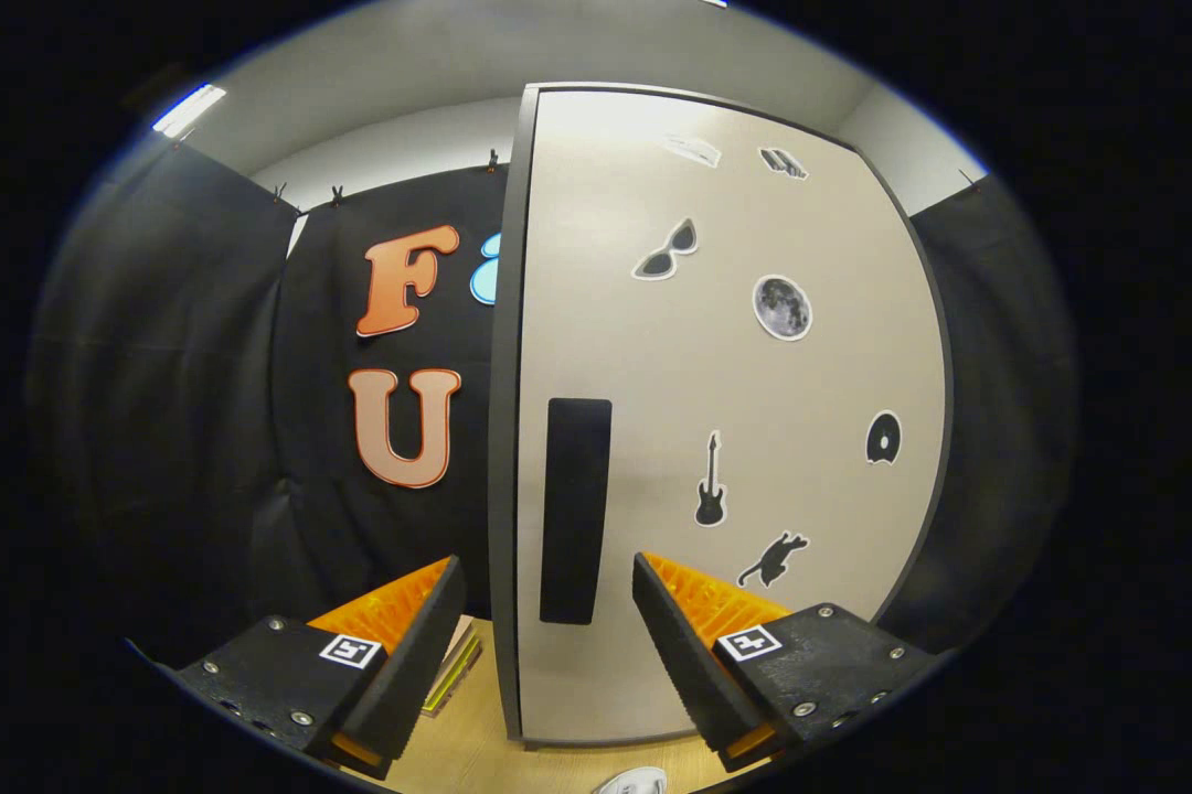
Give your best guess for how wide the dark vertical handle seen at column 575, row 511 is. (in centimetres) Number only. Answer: 2.9
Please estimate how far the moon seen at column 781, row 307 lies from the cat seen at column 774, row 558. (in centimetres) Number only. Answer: 18.6
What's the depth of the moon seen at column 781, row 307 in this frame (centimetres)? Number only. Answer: 18.2
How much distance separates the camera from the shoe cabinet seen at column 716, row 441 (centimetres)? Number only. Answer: 18.8
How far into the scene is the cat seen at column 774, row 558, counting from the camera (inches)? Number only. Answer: 7.3
